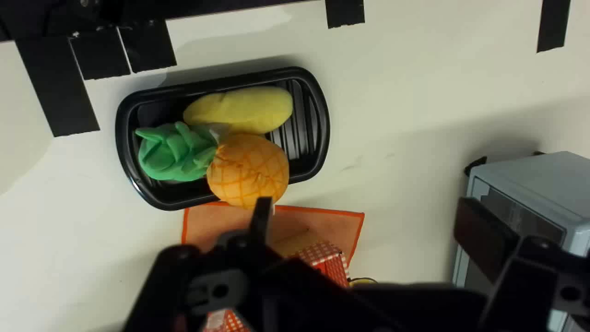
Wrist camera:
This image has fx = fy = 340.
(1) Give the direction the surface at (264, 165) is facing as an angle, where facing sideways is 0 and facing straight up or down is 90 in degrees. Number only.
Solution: 47
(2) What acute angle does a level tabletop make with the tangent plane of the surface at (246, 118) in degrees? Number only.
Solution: 2
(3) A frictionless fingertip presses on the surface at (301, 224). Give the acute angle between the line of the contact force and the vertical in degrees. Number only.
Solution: 0
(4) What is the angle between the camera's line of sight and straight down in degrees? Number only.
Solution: 28
